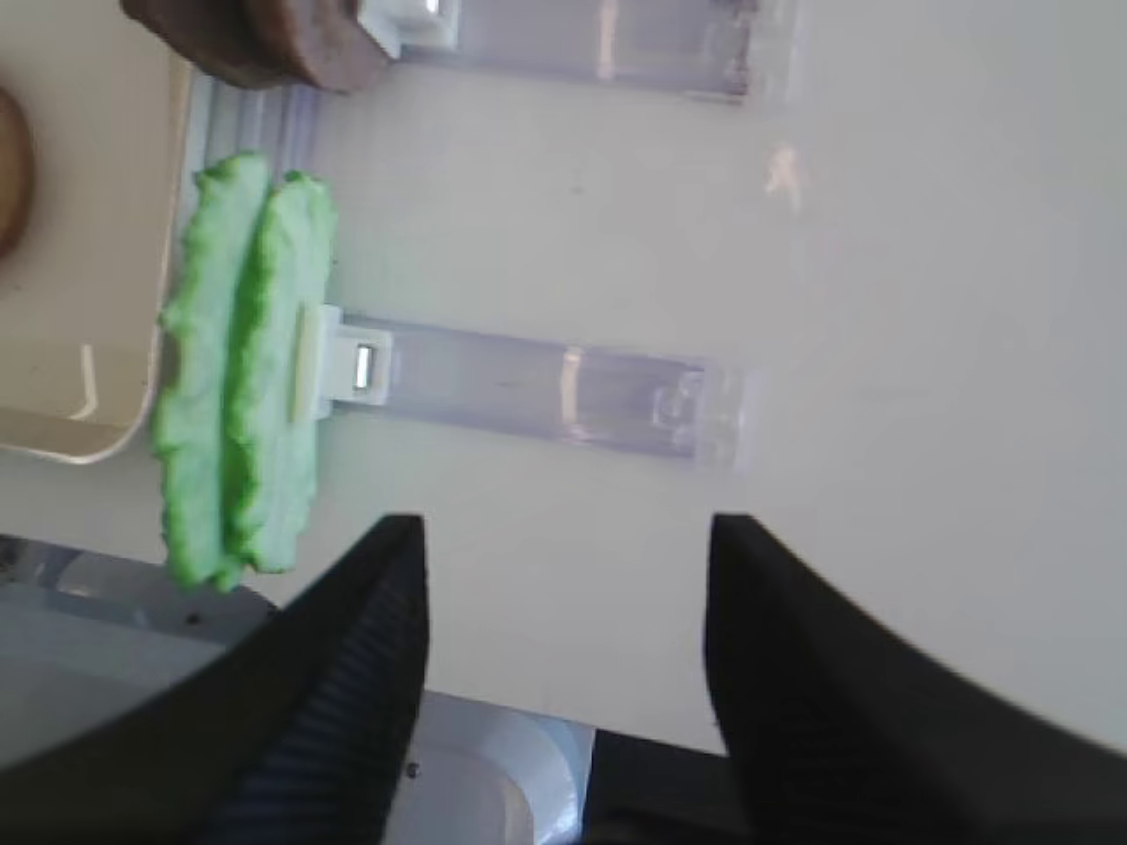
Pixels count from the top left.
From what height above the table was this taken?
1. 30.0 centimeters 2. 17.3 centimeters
1
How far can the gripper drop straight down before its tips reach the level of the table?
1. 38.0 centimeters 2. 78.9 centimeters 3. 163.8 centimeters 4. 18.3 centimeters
4
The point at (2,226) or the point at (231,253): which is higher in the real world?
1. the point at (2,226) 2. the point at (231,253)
2
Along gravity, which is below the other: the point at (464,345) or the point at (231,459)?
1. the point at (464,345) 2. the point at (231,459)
1
